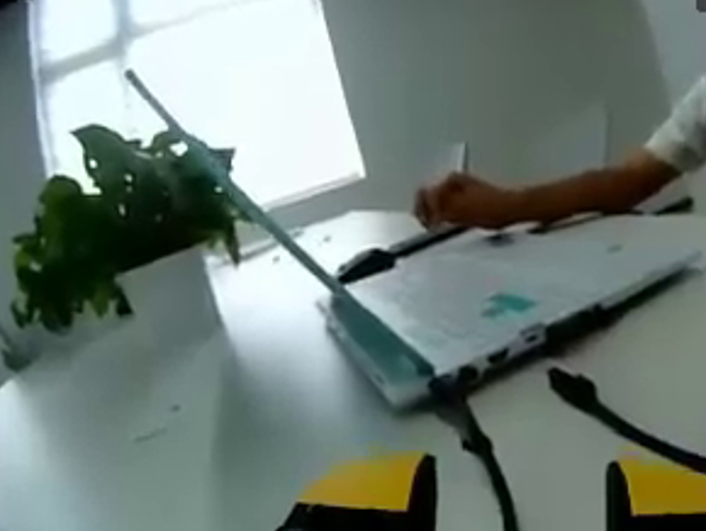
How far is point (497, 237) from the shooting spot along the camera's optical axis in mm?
647

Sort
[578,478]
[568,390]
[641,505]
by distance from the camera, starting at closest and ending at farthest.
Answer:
[641,505], [578,478], [568,390]

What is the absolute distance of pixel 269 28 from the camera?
104.42 inches

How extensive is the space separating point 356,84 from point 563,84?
1294 mm

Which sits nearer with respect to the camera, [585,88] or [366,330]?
[366,330]

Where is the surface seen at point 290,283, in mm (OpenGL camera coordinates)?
(-119, -35, -979)

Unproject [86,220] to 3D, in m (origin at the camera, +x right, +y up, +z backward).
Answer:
(-0.418, 0.057, -0.716)

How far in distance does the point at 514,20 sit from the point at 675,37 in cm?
109.1

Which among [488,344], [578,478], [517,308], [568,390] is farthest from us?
[517,308]

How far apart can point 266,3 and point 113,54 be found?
36.63 inches

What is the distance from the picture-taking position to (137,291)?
29.28 inches

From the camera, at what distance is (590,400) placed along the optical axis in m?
0.235

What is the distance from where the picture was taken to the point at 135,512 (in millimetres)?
301

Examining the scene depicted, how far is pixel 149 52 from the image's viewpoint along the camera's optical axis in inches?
101.08

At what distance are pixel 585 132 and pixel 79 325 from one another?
66.43 inches

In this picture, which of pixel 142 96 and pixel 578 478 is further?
pixel 142 96

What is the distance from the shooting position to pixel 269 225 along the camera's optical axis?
27.2 cm

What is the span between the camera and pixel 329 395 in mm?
389

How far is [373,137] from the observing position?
2809 millimetres

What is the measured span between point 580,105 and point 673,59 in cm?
88.6

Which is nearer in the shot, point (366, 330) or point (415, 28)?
point (366, 330)

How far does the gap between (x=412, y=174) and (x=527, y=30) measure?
116.3 cm

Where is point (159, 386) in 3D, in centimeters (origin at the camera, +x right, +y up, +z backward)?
(-24.3, -14.3, -58.8)
